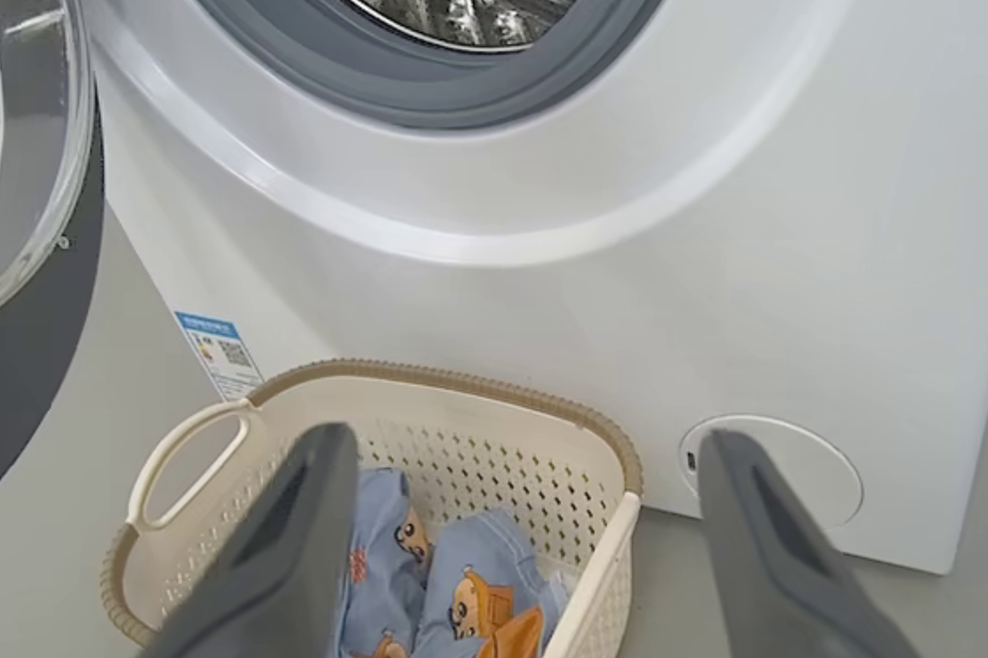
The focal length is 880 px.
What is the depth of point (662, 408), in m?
0.510
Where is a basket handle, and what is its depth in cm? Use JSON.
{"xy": [239, 410], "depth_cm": 57.5}
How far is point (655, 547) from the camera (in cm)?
57.4
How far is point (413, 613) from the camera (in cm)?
52.6
